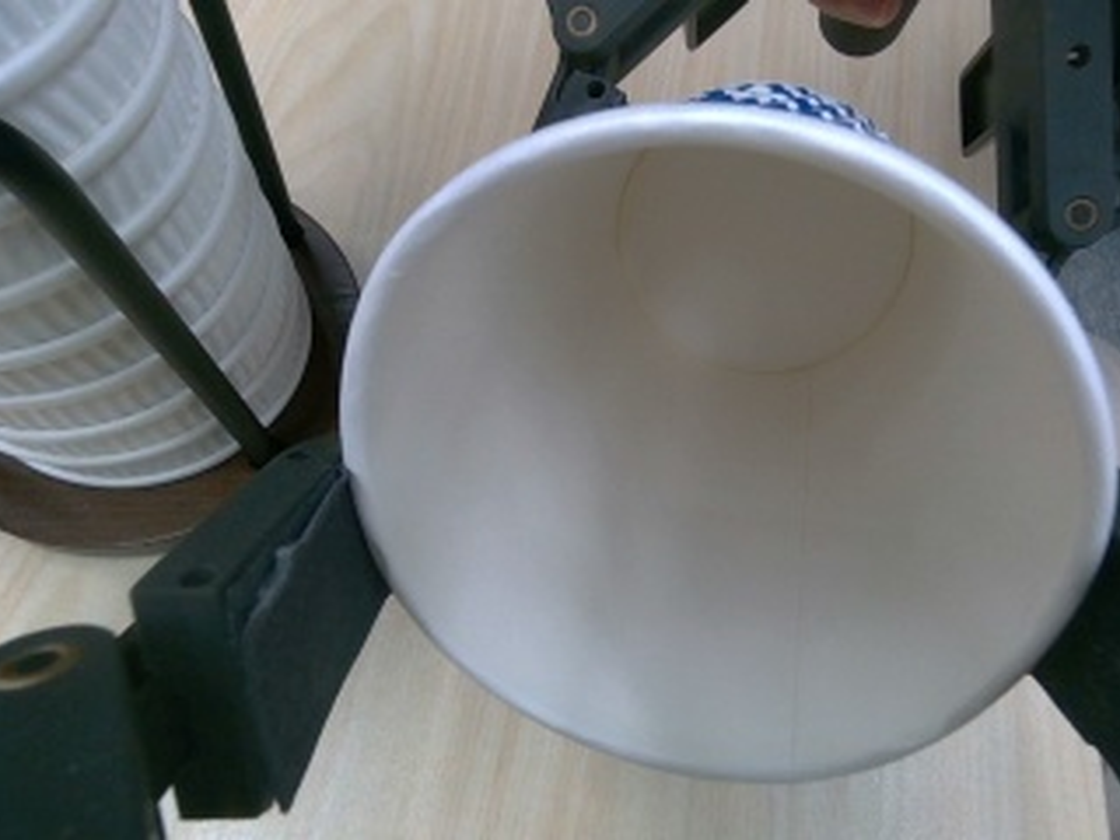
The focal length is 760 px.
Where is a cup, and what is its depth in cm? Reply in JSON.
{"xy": [722, 425], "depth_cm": 12.7}
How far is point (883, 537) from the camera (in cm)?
9.6
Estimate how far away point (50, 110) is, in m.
0.096
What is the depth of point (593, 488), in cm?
11.0
